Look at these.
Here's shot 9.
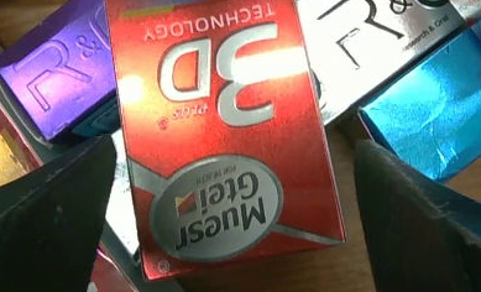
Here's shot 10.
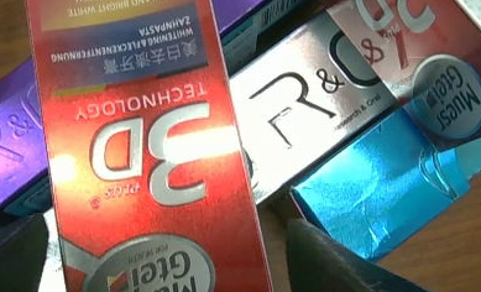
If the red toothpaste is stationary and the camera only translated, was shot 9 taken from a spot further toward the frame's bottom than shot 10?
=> yes
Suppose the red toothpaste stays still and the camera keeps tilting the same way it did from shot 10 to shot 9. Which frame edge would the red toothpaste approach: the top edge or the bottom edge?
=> the top edge
